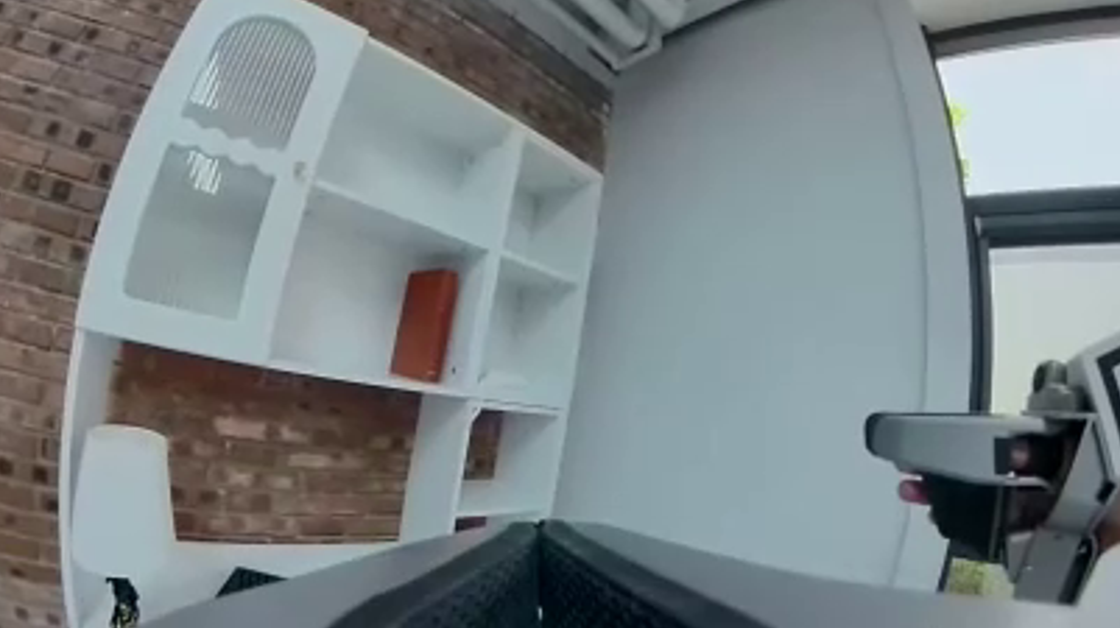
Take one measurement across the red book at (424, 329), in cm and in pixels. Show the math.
Actual size ≈ 25.2 cm
Edges: (415, 380), (435, 270)
Apparent size = √((435 - 415)² + (380 - 270)²) = 112 px
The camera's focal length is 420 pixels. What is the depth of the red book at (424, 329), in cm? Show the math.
Distance = focal length × actual size / apparent size = 420 × 25.2 / 112 = 94.5 cm
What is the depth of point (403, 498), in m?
1.067
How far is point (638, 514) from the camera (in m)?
1.169
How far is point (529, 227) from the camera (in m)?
1.264
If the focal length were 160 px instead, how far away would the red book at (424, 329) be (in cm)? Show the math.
Distance = focal length × actual size / apparent size = 160 × 25.2 / 112 = 36.0 cm
